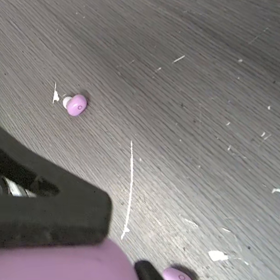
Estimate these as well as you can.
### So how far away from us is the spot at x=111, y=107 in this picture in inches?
11.4 inches

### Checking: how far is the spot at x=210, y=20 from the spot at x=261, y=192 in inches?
4.8 inches

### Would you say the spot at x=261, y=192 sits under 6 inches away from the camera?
No

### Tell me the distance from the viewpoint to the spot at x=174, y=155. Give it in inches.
10.5 inches

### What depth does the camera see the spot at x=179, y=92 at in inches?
10.5 inches

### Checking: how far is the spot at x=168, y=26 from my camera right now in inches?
10.7 inches

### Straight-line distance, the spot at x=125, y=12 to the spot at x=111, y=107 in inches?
3.3 inches

